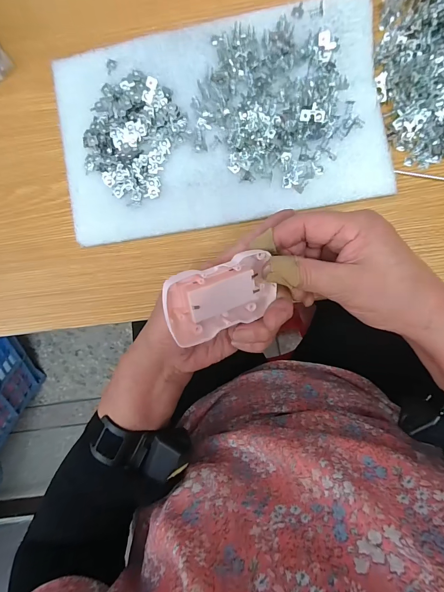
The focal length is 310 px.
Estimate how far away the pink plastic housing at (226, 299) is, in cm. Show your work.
Opposite edges: (165, 320), (275, 284)
True size ≈ 8.6 cm
Size in pixels = √((275 − 165)² + (320 − 284)²) = 116 px
Distance from the camera = focal length × true size ÷ size in pixels = 310 × 8.6 ÷ 116 = 23.0 cm
